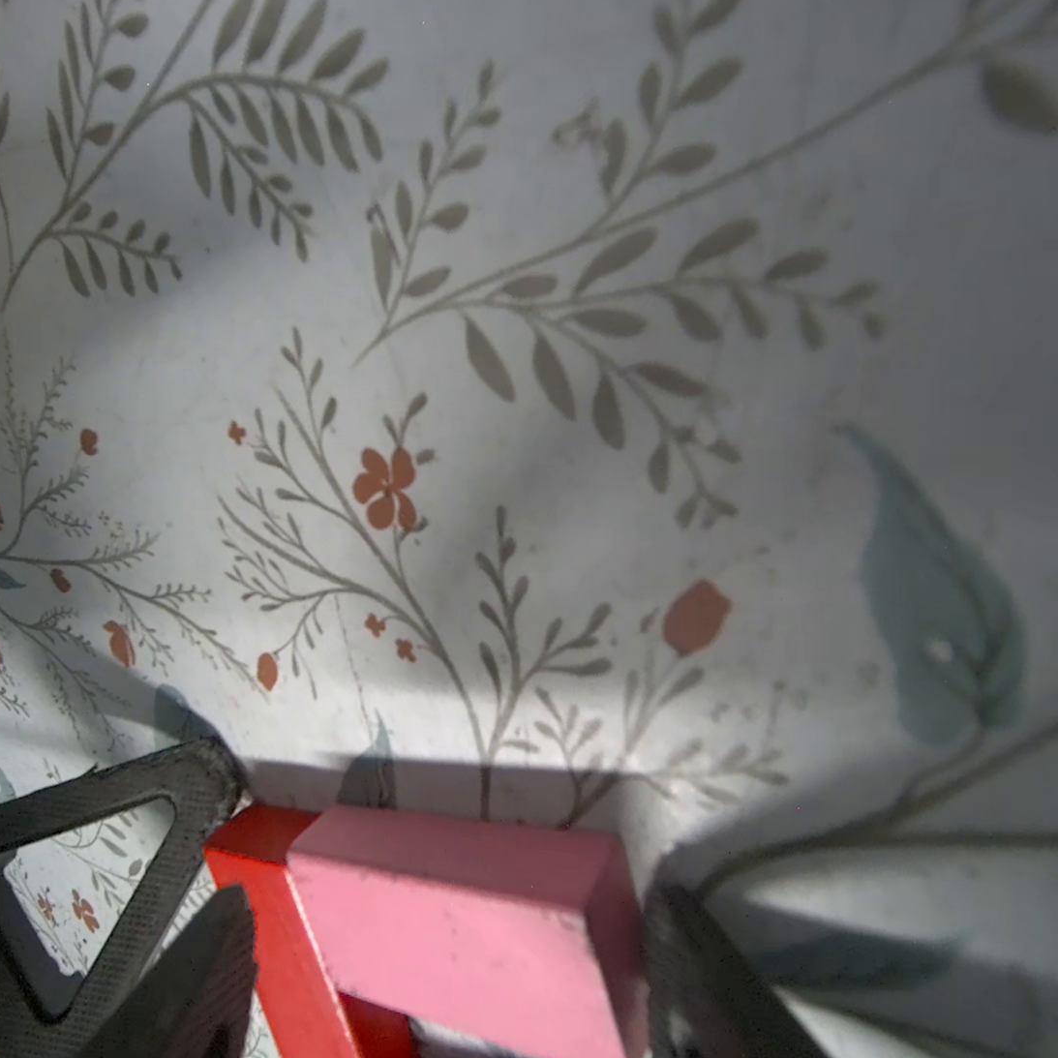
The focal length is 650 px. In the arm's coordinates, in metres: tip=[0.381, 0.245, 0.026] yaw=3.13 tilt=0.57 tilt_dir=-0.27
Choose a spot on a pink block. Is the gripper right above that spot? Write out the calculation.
Pink block: pixel (475, 922)
Spot straight below the gripper: (468, 914)
Error right in the image ≈ 0.001 m
Error up in the image ≈ -0.001 m
Image right, in the arm's axes = (cos(yaw), sin(yaw)) = (cos(3.13), sin(3.13)) = (-1.000, 0.012)
Image up, in the arm's axes = (-sin(yaw), cos(yaw)) = (-0.012, -1.000)
Move = error right × image right + error up × image up = 0.001 × (-1.000, 0.012) + (-0.001) × (-0.012, -1.000) = (-0.001, 0.001) m
New position = tip + move = (0.381, 0.245) + (-0.001, 0.001) = (0.380, 0.246) m
Length of the move = √((-0.001)² + 0.001²) = 0.001 m
Lined up (within 0.02 m)? 0.001 < 0.02, so yes
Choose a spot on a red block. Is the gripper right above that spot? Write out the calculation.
Red block: pixel (346, 1043)
Spot straight below the gripper: (468, 914)
Error right in the image ≈ -0.029 m
Error up in the image ≈ -0.049 m
Image right, in the arm's axes = (cos(yaw), sin(yaw)) = (cos(3.13), sin(3.13)) = (-1.000, 0.012)
Image up, in the arm's axes = (-sin(yaw), cos(yaw)) = (-0.012, -1.000)
Move = error right × image right + error up × image up = -0.029 × (-1.000, 0.012) + (-0.049) × (-0.012, -1.000) = (0.030, 0.049) m
New position = tip + move = (0.381, 0.245) + (0.030, 0.049) = (0.411, 0.294) m
Length of the move = √(0.030² + 0.049²) = 0.057 m
Lined up (within 0.02 m)? 0.057 ≥ 0.02, so no
